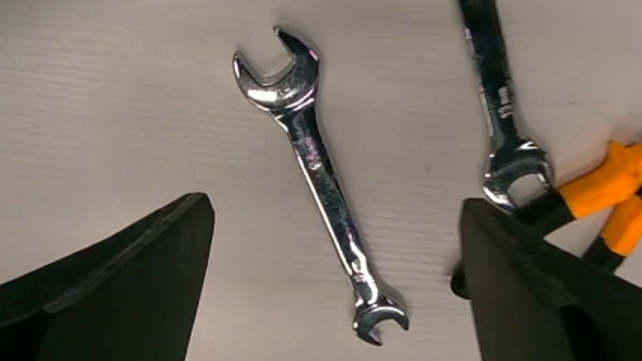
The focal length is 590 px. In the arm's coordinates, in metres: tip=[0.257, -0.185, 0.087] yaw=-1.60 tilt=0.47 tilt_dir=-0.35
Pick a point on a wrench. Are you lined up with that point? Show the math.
Wrench: at (289, 98)
Where the gripper would land: (313, 108)
Error right in the picture ~ -0.008 m
Error up in the picture ~ 0.005 m
Picture right, in the arm's axes = (cos(yaw), sin(yaw)) = (cos(-1.60), sin(-1.60)) = (-0.029, -1.000)
Picture up, in the arm's axes = (-sin(yaw), cos(yaw)) = (1.000, -0.029)
Move = error right * picture right + error up * picture up = -0.008 * (-0.029, -1.000) + 0.005 * (1.000, -0.029) = (0.005, 0.008) m
Goal = tip + move = (0.257, -0.185) + (0.005, 0.008) = (0.262, -0.177) m
Distance to move = sqrt(0.005**2 + 0.008**2) = 0.009 m
Lined up (within 0.02 m)? 0.009 < 0.02, so yes
